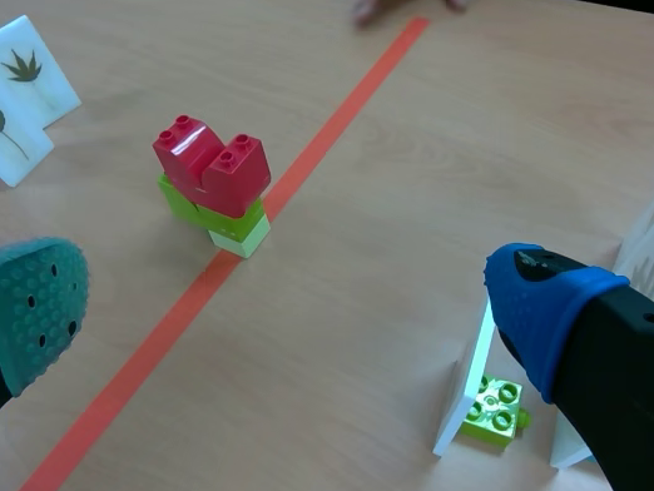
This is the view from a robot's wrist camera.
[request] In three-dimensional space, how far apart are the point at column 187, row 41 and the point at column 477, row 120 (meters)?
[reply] 0.333
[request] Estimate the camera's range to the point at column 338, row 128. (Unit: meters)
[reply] 0.444
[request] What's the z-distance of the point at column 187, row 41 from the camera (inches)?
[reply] 21.6
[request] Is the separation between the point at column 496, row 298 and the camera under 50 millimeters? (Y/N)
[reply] N
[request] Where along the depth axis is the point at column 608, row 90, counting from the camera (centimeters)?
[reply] 44.3
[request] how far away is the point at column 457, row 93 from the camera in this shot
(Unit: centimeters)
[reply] 45.8
